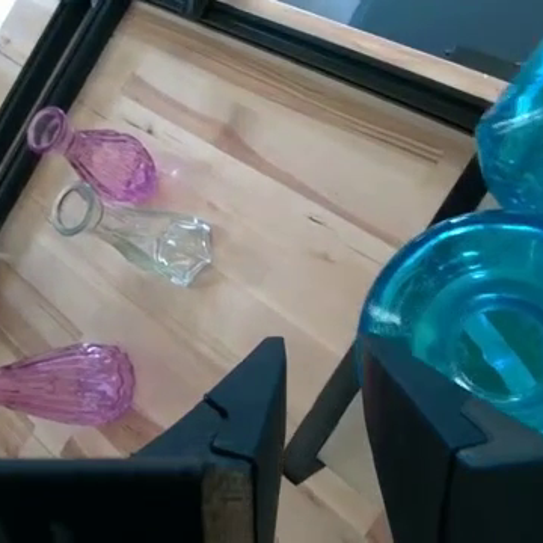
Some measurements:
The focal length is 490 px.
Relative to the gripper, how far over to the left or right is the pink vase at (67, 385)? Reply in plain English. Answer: About 0.172 m left, I think.
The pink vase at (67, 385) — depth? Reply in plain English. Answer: Its depth is about 0.373 m.
